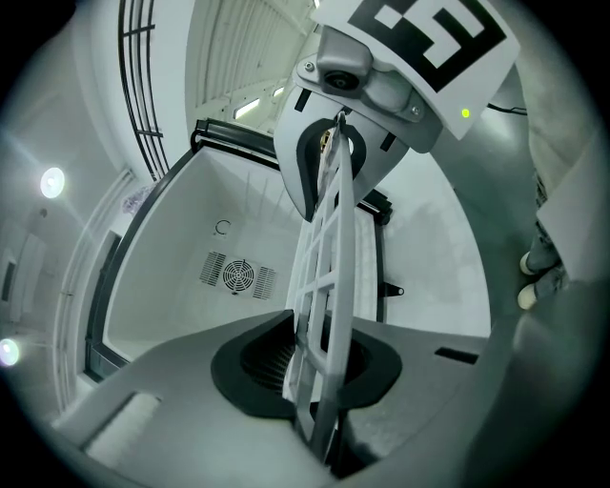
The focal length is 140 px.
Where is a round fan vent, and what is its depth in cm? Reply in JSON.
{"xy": [236, 276], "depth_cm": 35.2}
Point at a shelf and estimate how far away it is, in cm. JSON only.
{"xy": [331, 276], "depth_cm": 7.8}
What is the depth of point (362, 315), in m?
0.25
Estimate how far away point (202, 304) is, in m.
0.30
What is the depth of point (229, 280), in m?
0.34
